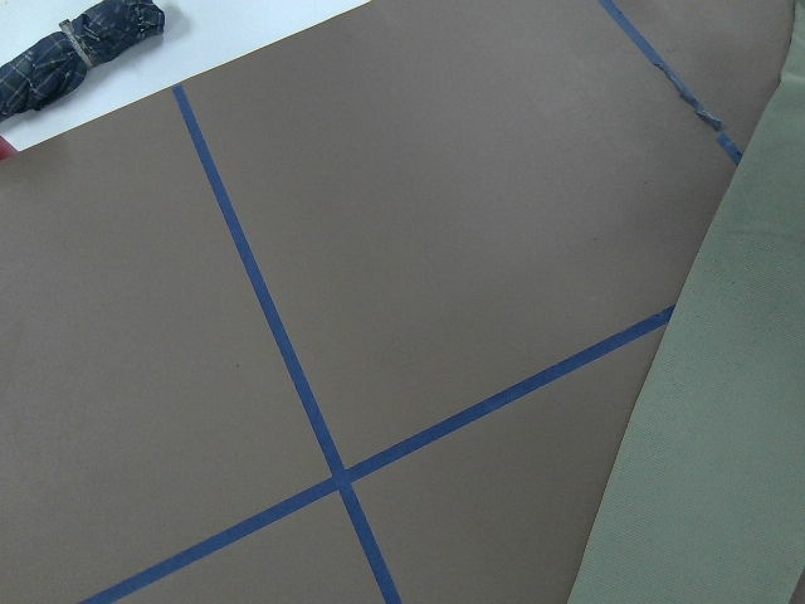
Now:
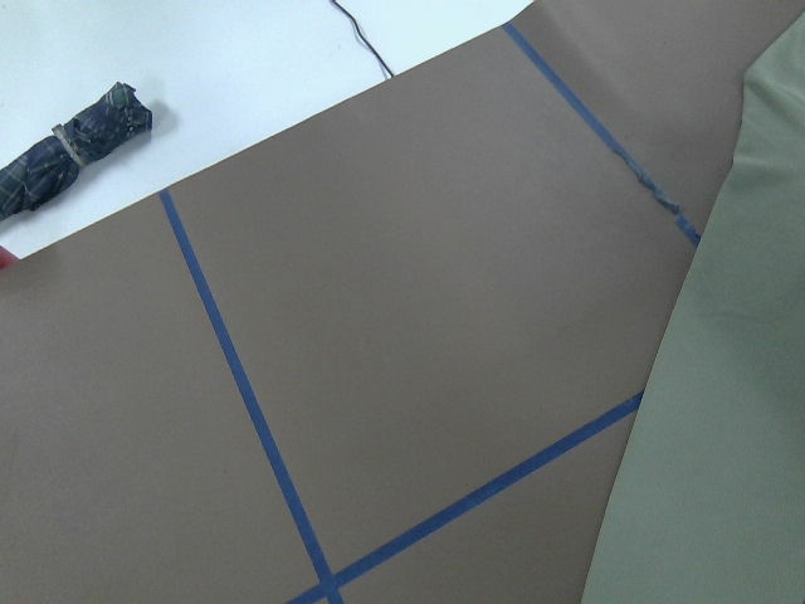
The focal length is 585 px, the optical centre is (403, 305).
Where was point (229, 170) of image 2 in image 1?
[248, 65]
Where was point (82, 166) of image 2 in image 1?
[90, 67]
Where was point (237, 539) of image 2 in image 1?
[247, 433]
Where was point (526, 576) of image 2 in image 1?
[545, 481]
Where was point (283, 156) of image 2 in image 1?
[306, 54]
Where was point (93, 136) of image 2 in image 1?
[102, 34]
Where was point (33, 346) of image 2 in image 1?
[37, 234]
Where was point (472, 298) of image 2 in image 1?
[500, 205]
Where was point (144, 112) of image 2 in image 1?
[156, 12]
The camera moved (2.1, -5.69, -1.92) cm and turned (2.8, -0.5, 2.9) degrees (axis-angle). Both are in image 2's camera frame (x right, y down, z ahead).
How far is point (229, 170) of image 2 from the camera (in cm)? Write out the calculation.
Same point in image 1: (248, 65)
Lens distortion: small
Corrected for the turn = (248, 65) rotated by (-2.8, 0.5, -2.9) degrees = (245, 106)
Parallax in y = 106 - 170 = -64 px
Pixels from centre = 106 - 305 = -199 px
Depth = (focal length · move down - pixels from centre · move ahead) / parallax = (585 · (-5.69) - (-199) · (-1.92)) / (-64) = (-3328.65 - 382.08) / (-64) = -3710.73 / (-64) = 58.0 cm
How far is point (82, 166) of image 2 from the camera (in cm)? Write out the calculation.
Same point in image 1: (90, 67)
Lens distortion: small
Corrected for the turn = (90, 67) rotated by (-2.8, 0.5, -2.9) degrees = (91, 116)
Parallax in y = 116 - 166 = -50 px
Pixels from centre = 116 - 305 = -189 px
Depth = (focal length · move down - pixels from centre · move ahead) / parallax = (585 · (-5.69) - (-189) · (-1.92)) / (-50) = (-3328.65 - 362.88) / (-50) = -3691.53 / (-50) = 73.8 cm
